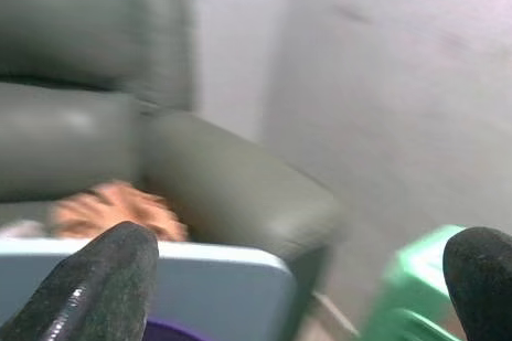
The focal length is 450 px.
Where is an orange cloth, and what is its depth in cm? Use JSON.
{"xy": [82, 215], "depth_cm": 81.5}
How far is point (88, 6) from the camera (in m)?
0.901
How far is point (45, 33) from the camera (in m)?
0.873
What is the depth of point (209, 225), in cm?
82.5
